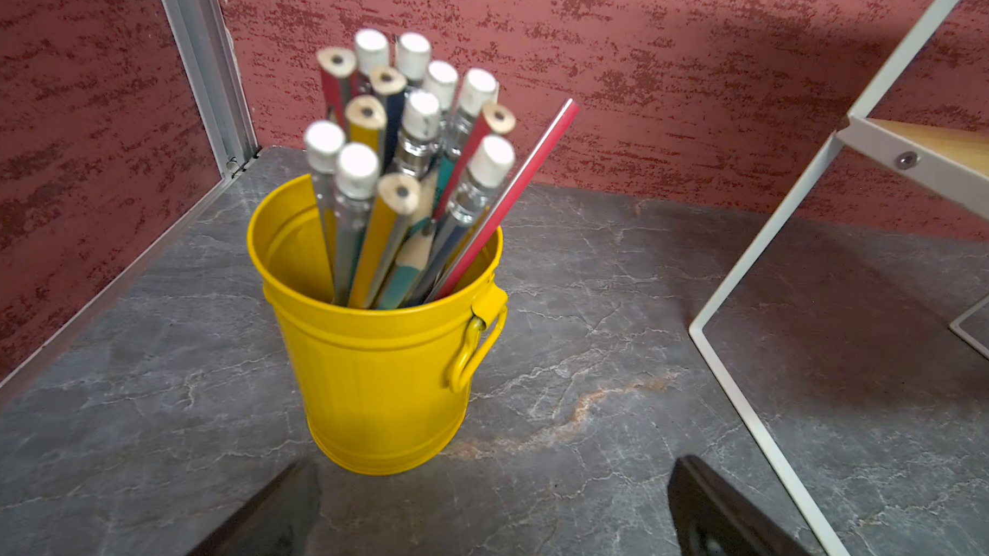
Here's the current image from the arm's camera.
The forward distance from the fingertips along the approach axis to the pen bucket located at x=384, y=385 is 0.043 m.
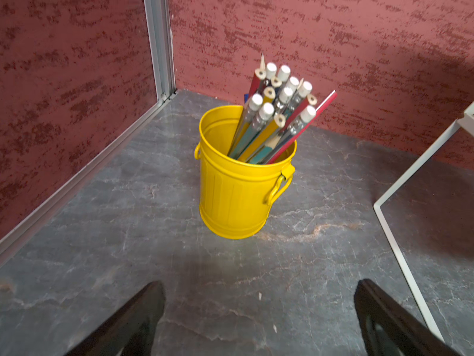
The forward distance from the fingertips along the approach axis to the bucket located at x=235, y=197 is 0.099 m.
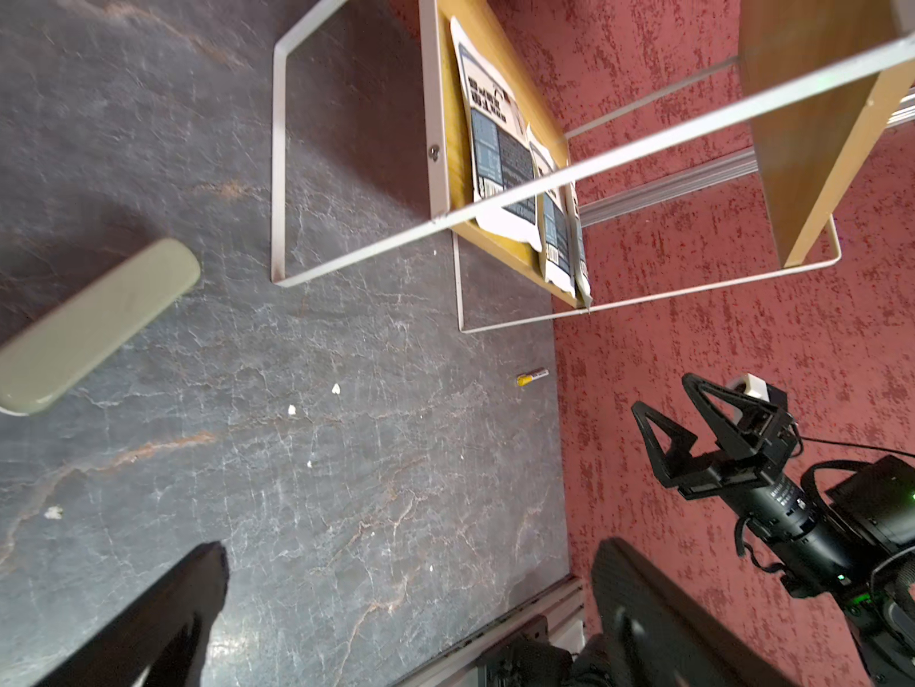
The forward distance from the fingertips along the approach axis to the grey-green case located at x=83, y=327 is 0.098 m.
